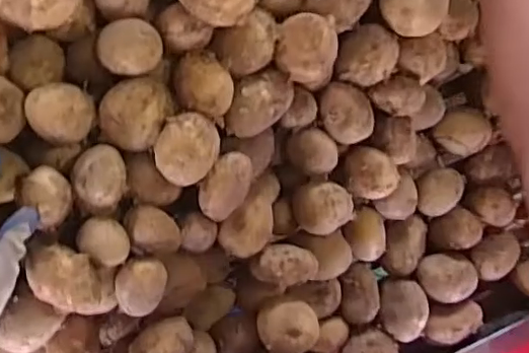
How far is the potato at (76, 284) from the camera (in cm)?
53.2
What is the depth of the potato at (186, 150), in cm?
53.7
